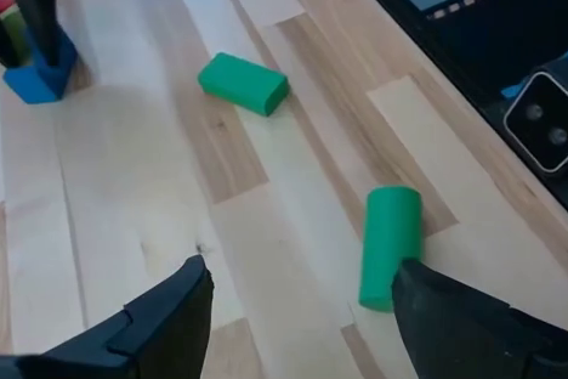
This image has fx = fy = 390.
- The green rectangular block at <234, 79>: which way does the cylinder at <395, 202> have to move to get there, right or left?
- Left.
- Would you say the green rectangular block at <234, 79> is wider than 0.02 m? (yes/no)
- Yes.
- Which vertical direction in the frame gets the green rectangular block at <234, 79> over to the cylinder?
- Down.
